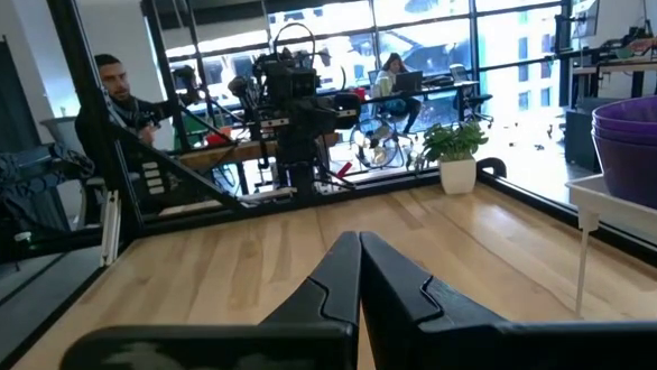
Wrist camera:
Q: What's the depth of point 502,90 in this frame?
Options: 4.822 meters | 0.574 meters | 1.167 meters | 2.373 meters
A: 4.822 meters
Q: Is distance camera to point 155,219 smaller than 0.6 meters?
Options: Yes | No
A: No
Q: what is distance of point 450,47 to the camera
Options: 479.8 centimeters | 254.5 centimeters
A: 479.8 centimeters
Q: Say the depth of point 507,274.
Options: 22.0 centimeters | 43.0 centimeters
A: 43.0 centimeters
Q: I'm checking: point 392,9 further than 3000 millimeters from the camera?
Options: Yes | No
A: Yes
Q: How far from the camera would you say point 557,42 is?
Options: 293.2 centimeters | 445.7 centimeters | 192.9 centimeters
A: 445.7 centimeters
